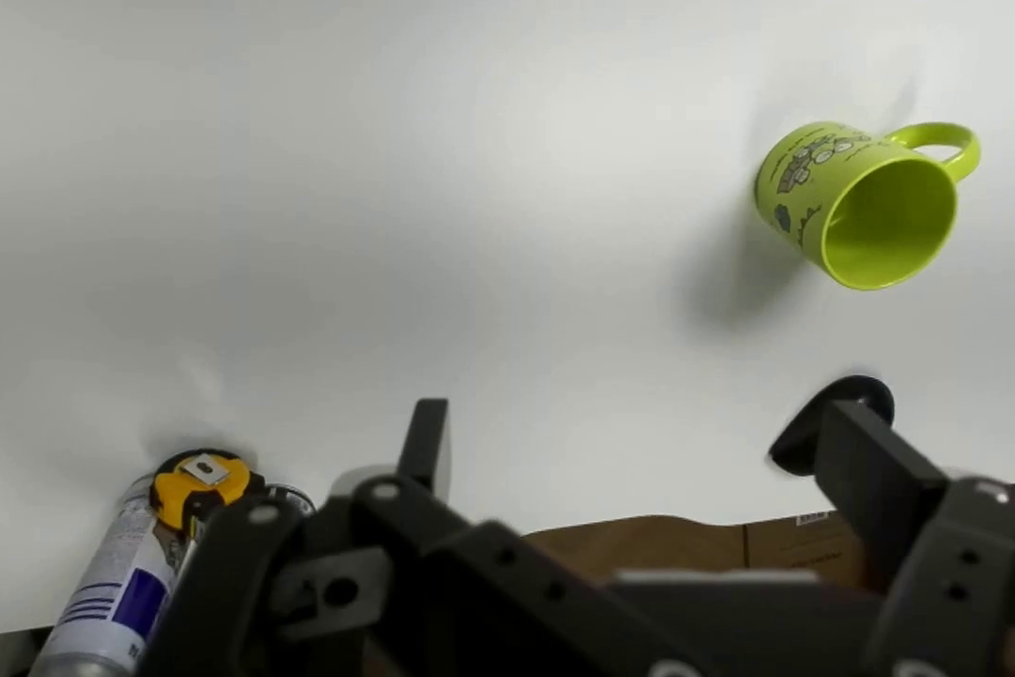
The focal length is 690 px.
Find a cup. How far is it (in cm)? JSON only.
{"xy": [863, 222], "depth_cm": 49.0}
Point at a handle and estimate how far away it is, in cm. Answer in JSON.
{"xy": [929, 133], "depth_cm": 45.8}
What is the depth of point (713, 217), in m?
0.50
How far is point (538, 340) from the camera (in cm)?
53.7
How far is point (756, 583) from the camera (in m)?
0.10
